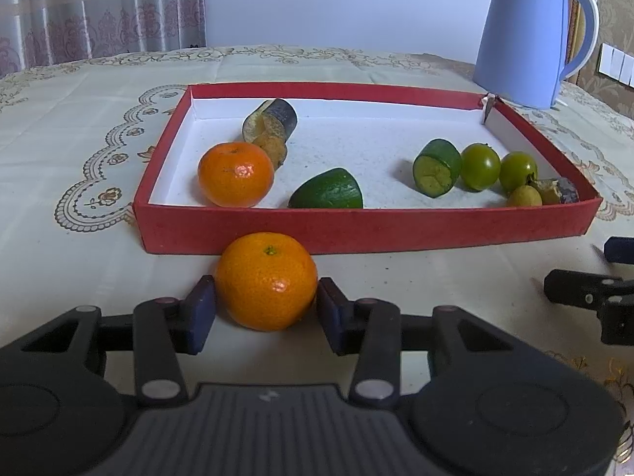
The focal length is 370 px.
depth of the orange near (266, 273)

Approximately 13.1 centimetres

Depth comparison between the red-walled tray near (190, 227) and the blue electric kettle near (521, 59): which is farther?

The blue electric kettle

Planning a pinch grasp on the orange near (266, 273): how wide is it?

Approximately 3.8 centimetres

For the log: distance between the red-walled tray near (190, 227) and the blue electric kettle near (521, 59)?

Approximately 52.8 centimetres

